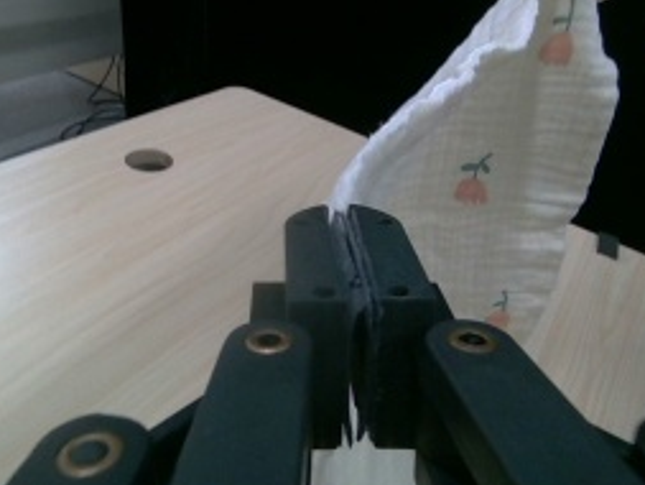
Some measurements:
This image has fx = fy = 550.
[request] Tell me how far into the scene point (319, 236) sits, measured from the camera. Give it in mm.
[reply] 105 millimeters
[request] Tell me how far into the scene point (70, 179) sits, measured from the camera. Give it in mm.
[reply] 500 millimeters
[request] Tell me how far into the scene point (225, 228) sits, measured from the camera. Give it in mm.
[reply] 488 millimeters
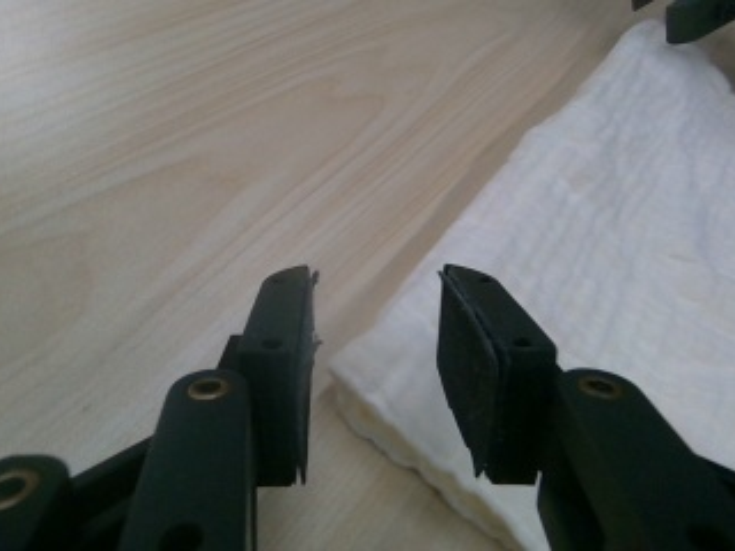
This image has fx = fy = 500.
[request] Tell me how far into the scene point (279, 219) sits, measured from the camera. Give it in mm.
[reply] 163 millimeters
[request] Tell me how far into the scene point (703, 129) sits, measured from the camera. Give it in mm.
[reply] 264 millimeters
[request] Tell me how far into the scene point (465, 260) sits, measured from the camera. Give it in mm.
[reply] 167 millimeters
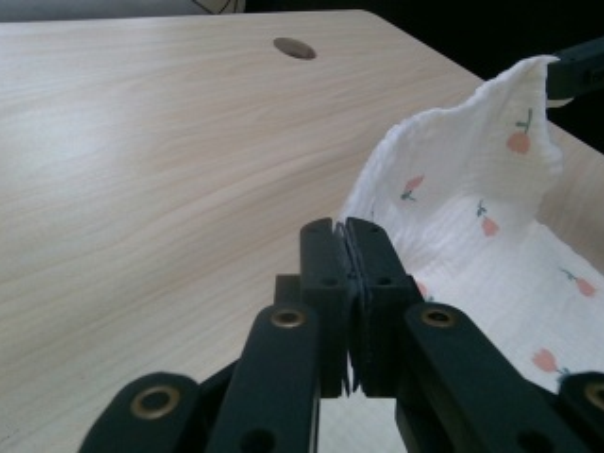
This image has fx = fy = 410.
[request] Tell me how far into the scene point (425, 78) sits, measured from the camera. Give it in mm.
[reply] 496 millimeters
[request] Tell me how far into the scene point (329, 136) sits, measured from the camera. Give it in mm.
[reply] 337 millimeters
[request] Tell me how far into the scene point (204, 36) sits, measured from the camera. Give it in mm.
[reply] 396 millimeters
